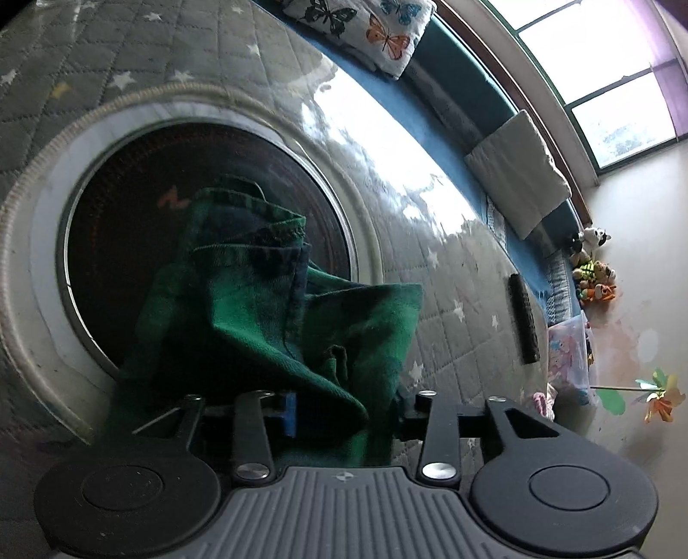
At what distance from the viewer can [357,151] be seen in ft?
1.125

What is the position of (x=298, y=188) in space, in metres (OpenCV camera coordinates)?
(-0.044, -0.104, 0.277)

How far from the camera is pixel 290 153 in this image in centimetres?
28.1

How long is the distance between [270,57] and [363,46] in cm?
107.4

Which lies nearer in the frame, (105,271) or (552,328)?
(105,271)

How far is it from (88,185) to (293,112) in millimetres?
221

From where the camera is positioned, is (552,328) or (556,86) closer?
(552,328)

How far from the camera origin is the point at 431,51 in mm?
1182

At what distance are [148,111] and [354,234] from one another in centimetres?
22.6

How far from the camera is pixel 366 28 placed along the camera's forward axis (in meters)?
0.968

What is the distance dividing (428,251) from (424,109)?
1.330 metres

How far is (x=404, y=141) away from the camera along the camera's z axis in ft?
1.379

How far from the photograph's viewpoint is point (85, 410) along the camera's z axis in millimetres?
130

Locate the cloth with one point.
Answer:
[275, 310]

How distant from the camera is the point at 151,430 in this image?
72mm

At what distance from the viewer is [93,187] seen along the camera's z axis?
15.9 centimetres

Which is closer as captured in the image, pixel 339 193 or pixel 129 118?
pixel 129 118

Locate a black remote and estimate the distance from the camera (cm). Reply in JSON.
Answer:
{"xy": [523, 318], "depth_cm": 50.6}

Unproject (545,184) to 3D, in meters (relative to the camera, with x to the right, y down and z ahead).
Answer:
(1.074, -0.641, 1.399)
